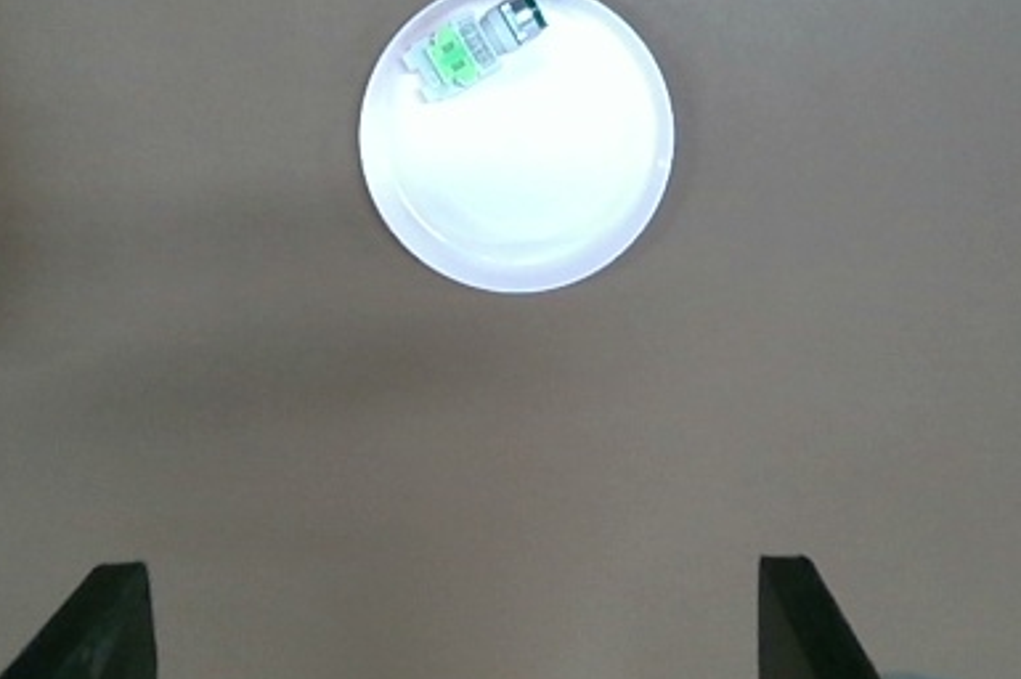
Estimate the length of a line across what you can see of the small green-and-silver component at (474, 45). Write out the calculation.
Physical span: about 8.1 cm
Edges: (420, 79), (540, 6)
Apparent span = sqrt((540 - 420)^2 + (79 - 6)^2) = 140 px
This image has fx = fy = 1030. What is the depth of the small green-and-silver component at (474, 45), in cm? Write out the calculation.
Depth = focal length * physical span / apparent span = 1030 * 8.1 / 140 = 59.6 cm
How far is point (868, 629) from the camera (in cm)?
66.5
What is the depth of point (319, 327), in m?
0.641
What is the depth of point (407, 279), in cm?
63.5
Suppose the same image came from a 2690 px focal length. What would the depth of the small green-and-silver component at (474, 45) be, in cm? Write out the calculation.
Depth = focal length * physical span / apparent span = 2690 * 8.1 / 140 = 155.6 cm
